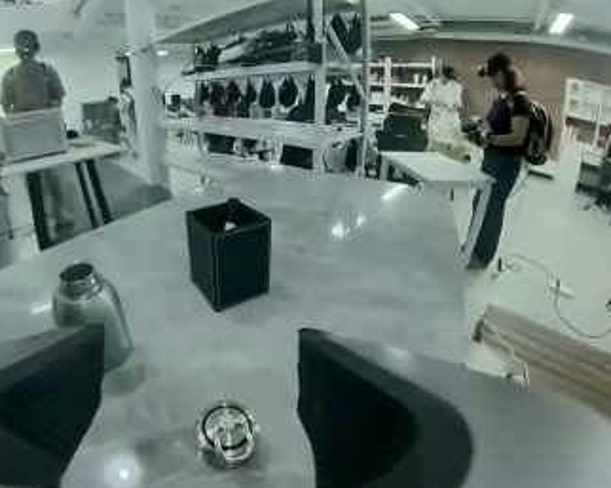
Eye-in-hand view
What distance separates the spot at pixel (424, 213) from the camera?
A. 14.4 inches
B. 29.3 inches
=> B
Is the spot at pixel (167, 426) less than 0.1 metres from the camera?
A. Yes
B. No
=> B
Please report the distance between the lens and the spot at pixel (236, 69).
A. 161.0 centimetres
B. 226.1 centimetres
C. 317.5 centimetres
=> A
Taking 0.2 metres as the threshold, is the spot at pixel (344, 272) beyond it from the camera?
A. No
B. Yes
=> B
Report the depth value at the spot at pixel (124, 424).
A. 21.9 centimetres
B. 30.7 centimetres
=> A
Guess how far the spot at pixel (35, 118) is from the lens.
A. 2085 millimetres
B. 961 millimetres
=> B
